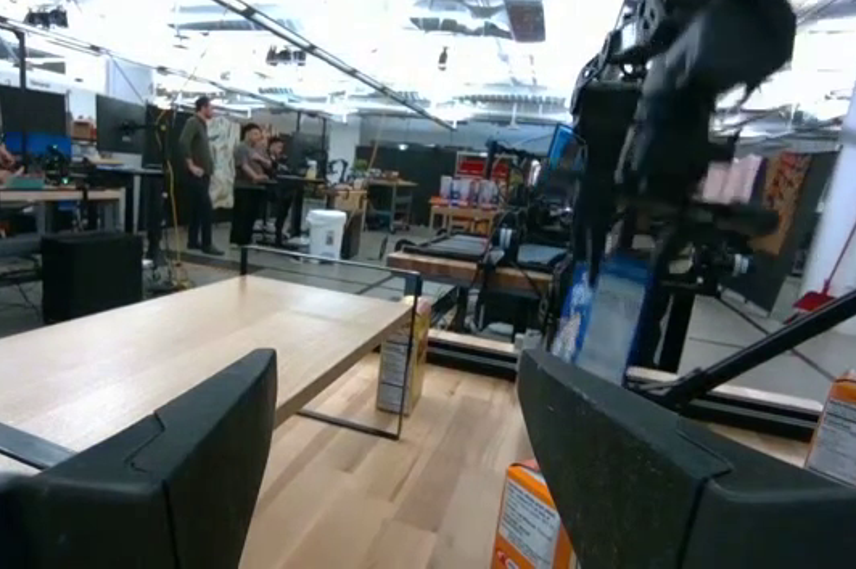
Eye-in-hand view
**Can you tell me how I should move the hand, sideways, vertically and forward or back, to get to the orange box at (531, 542) (m)?**
right 0.079 metres; down 0.162 metres; forward 0.110 metres

